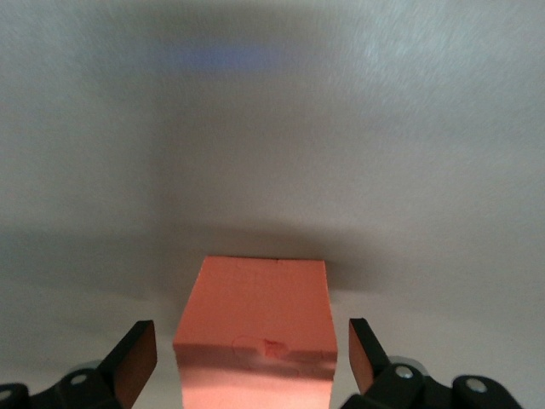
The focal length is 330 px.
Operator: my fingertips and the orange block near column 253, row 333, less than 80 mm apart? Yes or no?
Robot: Yes
